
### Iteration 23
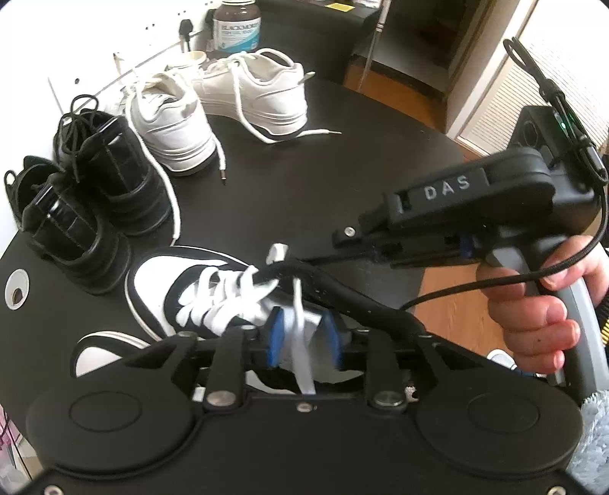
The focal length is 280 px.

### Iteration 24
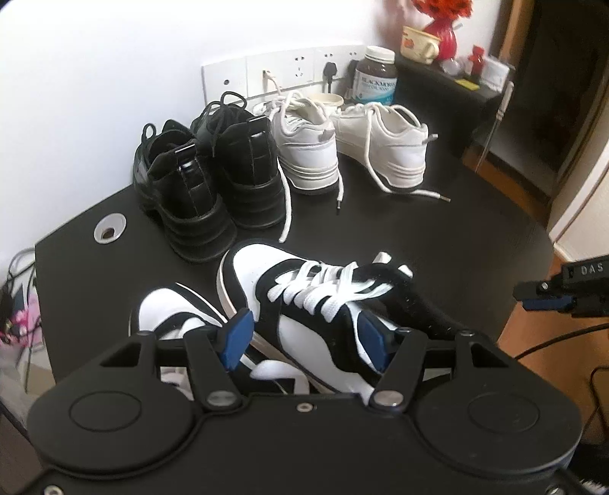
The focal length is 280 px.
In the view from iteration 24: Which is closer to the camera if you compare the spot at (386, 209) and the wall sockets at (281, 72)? The spot at (386, 209)
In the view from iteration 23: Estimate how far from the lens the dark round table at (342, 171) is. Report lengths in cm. Roughly 40.8 centimetres
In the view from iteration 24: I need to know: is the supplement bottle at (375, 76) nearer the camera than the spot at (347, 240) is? Nope
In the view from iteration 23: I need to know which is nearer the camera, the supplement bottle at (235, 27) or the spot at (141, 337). The spot at (141, 337)
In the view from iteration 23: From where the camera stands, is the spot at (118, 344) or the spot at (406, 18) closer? The spot at (118, 344)
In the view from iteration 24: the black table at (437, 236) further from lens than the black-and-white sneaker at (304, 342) Yep
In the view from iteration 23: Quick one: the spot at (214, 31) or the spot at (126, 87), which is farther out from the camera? The spot at (214, 31)
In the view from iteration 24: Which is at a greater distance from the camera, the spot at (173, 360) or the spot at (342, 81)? The spot at (342, 81)
